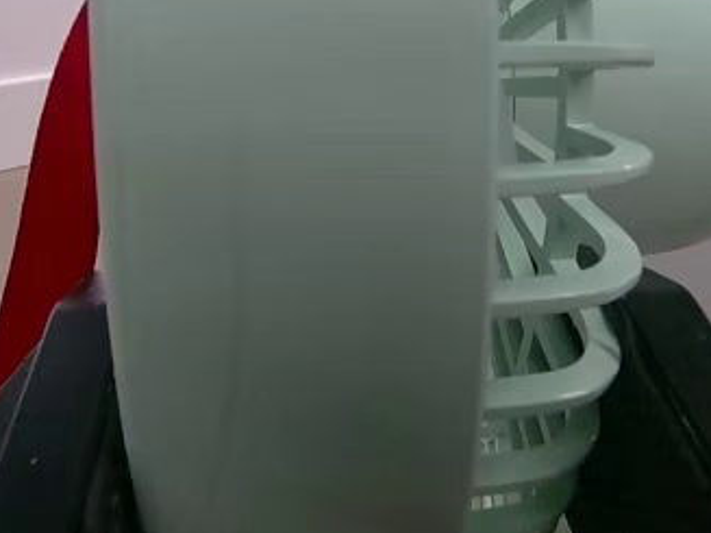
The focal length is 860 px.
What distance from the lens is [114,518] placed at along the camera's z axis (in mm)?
62

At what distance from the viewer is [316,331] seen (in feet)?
0.19

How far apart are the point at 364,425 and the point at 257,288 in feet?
0.04

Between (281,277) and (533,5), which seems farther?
(533,5)

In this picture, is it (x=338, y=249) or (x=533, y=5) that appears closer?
(x=338, y=249)

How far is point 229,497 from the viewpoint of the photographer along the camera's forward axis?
62mm

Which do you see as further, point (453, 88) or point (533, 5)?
point (533, 5)

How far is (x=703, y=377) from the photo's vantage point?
0.223 ft

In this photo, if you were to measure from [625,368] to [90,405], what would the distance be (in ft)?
0.14

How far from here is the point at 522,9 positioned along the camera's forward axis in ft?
0.26

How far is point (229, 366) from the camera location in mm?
58

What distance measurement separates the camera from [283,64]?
55 mm

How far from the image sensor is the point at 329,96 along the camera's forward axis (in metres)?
0.06

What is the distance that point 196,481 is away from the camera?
6.1cm

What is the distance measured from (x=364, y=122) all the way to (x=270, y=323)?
1.5cm

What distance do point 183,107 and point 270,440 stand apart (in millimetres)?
24

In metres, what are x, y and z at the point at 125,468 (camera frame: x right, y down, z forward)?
(-0.018, 0.015, 0.065)

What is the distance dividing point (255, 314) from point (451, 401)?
15mm

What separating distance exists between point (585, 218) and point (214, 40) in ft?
0.13

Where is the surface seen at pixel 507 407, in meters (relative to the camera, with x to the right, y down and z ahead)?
(0.011, 0.011, 0.067)

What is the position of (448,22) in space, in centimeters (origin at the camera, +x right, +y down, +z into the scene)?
(0.6, -1.6, 5.5)
